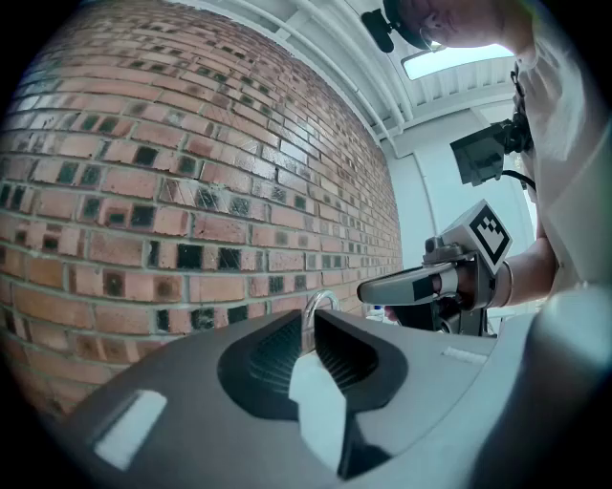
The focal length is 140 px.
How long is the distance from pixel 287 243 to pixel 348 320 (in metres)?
0.319

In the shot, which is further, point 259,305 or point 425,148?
point 425,148

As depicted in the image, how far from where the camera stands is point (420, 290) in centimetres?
11.4

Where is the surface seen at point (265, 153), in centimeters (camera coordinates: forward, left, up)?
(36.3, 12.0, 25.3)

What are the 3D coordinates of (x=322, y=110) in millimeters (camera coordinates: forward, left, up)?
(639, -85, 741)

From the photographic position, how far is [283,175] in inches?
15.85

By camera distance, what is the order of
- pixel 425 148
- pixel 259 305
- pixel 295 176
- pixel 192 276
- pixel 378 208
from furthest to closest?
pixel 425 148
pixel 378 208
pixel 295 176
pixel 259 305
pixel 192 276

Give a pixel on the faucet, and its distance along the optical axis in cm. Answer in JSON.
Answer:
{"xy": [313, 302], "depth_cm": 31.1}

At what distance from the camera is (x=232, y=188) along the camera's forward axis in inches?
11.66

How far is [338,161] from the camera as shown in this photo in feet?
2.123

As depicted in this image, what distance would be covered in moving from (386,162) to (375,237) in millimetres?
1285

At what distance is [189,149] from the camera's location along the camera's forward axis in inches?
8.92

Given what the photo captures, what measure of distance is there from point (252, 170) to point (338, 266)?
0.430 m

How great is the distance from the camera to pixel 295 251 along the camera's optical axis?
0.406 meters

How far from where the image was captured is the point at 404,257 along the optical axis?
1.332 meters

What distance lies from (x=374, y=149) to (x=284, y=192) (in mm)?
1361

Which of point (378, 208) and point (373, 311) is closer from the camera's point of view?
point (373, 311)

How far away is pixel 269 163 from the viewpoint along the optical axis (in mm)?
370
